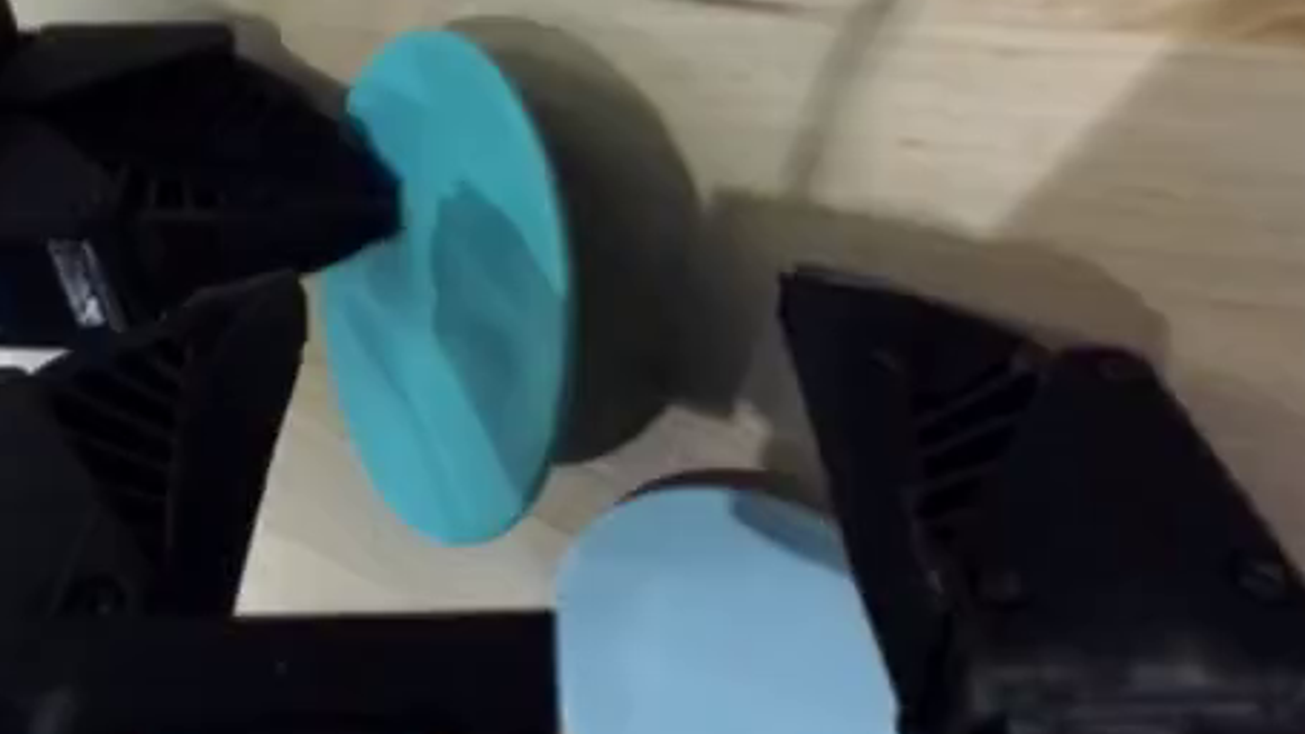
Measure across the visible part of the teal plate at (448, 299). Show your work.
True span ≈ 11.3 cm
Opposite edges: (447, 32), (447, 543)
Span in the image = 543 − 32 = 511 px
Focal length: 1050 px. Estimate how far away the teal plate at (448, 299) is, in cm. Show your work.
Depth = focal length × true span ÷ span in the image = 1050 × 11.3 ÷ 511 = 23.2 cm
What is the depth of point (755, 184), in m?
0.21
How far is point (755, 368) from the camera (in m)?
0.22
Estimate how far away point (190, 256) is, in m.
0.22
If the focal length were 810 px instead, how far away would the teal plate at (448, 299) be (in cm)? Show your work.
Depth = focal length × true span ÷ span in the image = 810 × 11.3 ÷ 511 = 17.9 cm
